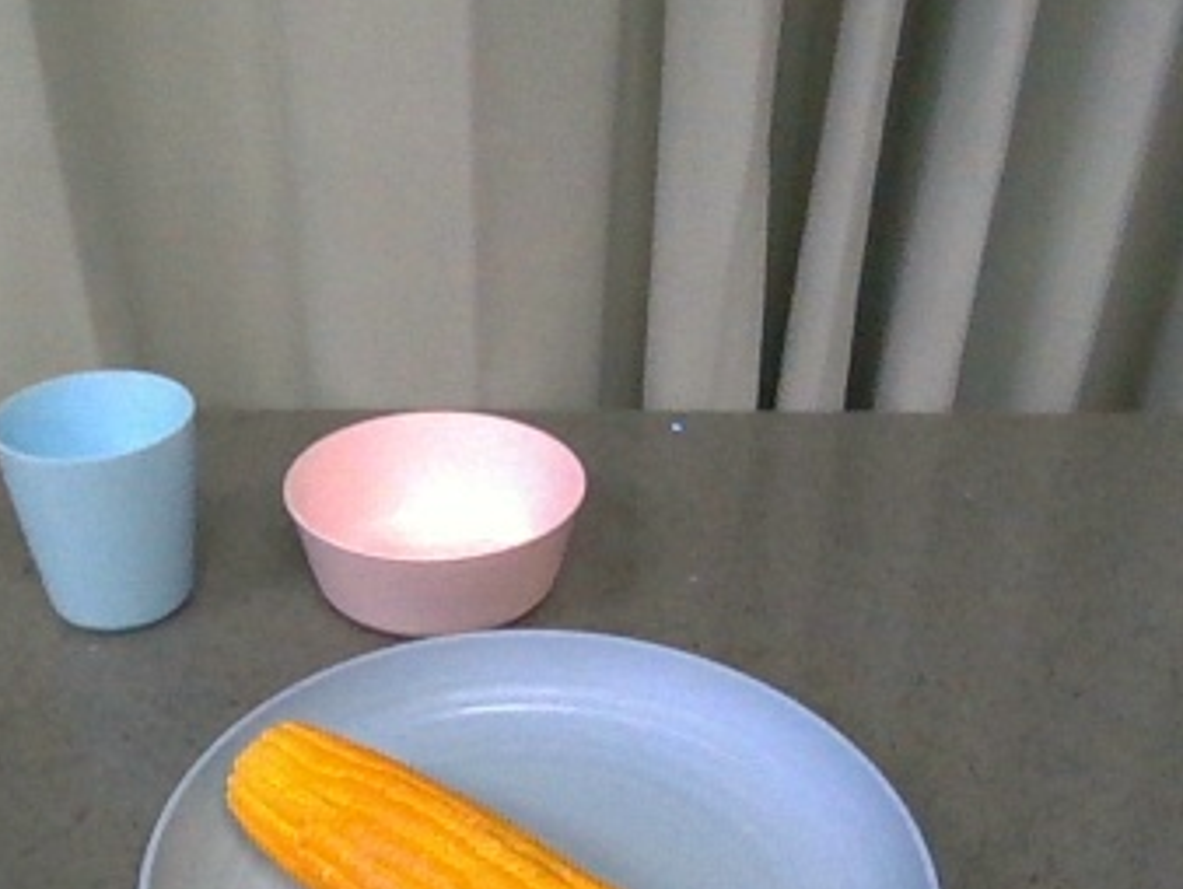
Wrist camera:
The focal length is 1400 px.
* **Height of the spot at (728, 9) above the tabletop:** 20.6 centimeters
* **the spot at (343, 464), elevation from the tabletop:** 4.0 centimeters
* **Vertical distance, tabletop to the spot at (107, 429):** 6.4 centimeters
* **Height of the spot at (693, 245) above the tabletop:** 9.9 centimeters
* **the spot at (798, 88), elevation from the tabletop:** 16.9 centimeters
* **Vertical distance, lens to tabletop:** 30.6 centimeters
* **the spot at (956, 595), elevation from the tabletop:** 0.0 centimeters
